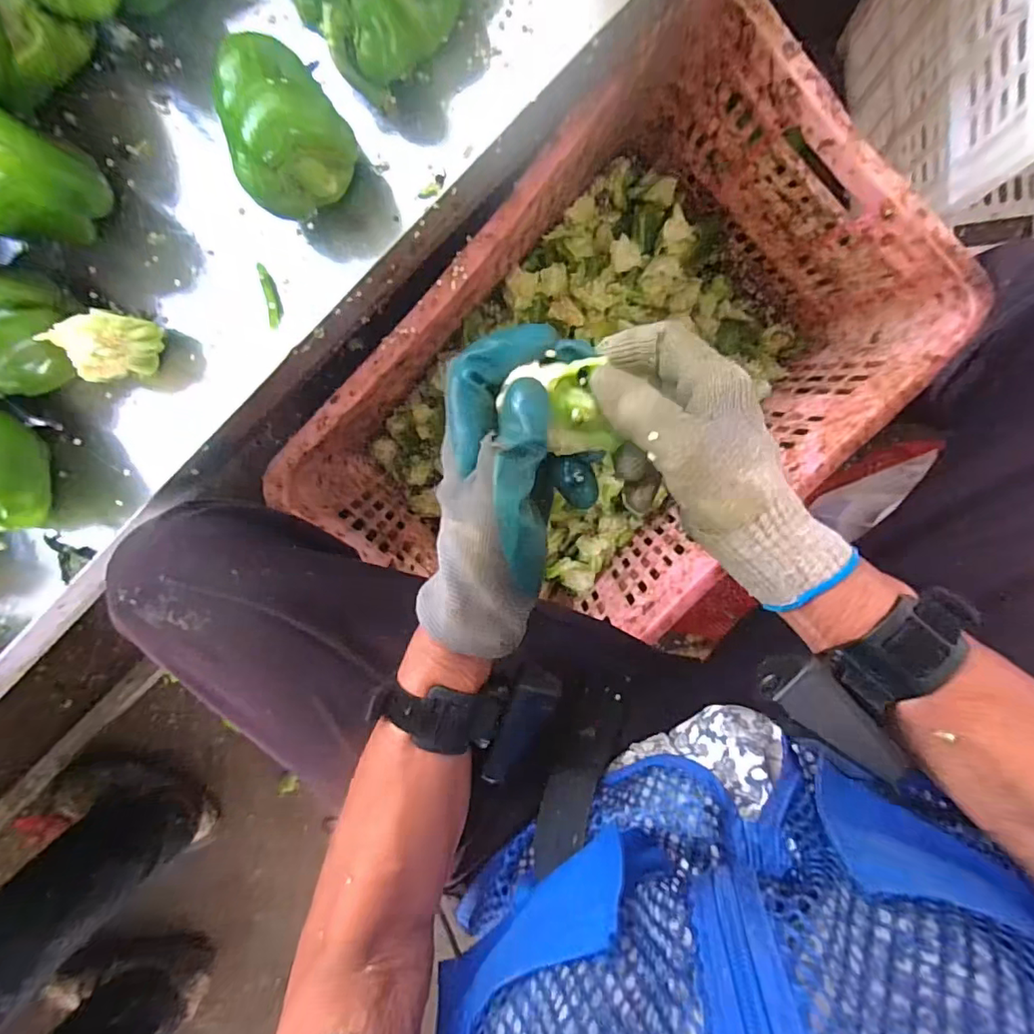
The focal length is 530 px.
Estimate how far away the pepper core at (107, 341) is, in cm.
36.0
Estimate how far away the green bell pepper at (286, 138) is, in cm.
32.5
